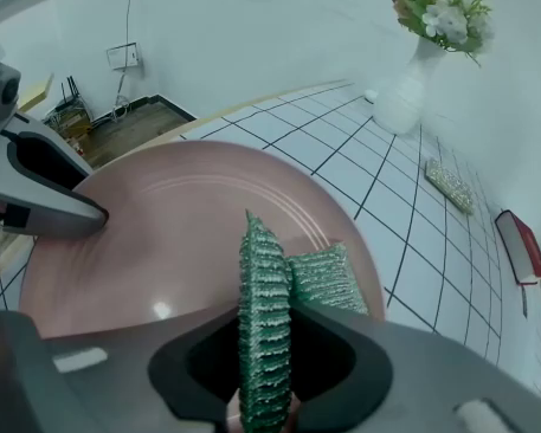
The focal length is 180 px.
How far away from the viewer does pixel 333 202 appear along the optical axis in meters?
0.132

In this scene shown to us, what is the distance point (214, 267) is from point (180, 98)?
173.9 centimetres

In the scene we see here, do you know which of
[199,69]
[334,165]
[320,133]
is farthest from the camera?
[199,69]

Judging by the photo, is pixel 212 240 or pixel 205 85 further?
pixel 205 85

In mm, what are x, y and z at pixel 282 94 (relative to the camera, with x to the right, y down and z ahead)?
(23, -244, 314)

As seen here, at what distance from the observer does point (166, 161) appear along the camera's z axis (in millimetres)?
140

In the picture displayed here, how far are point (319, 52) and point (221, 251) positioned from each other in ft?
2.588

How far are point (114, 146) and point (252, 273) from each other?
175.3cm

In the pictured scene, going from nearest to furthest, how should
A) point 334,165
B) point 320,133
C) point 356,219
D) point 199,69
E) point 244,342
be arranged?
point 244,342 → point 356,219 → point 334,165 → point 320,133 → point 199,69

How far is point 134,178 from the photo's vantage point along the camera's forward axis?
5.10 inches

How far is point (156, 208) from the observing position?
0.132 m

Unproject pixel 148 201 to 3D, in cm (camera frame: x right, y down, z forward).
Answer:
(-10.1, -1.2, 13.2)

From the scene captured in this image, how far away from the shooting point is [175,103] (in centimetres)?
137.4

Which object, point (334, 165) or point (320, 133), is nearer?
point (334, 165)

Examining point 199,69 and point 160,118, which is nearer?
point 199,69

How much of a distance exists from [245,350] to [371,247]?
0.479 ft

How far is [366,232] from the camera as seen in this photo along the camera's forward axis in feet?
0.545

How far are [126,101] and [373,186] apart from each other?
7.149 ft

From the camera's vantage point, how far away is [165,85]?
4.277 feet

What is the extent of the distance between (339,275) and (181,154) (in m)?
0.162

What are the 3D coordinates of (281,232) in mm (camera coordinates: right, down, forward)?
(8, 13, 141)

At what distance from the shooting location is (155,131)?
127.4cm

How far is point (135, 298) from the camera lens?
9.9cm
